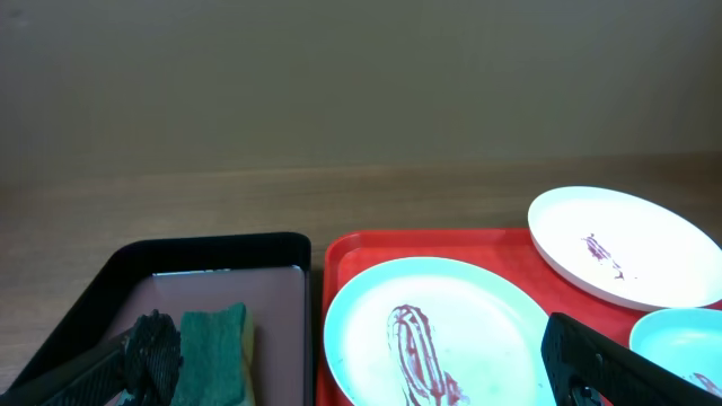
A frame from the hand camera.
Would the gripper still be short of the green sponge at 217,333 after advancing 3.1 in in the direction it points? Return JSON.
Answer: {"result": true}
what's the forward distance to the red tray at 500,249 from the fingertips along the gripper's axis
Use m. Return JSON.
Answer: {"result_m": 0.28}
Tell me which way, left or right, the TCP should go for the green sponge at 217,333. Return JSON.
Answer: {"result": "left"}
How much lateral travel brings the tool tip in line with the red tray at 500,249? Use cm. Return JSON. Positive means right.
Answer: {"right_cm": 16}
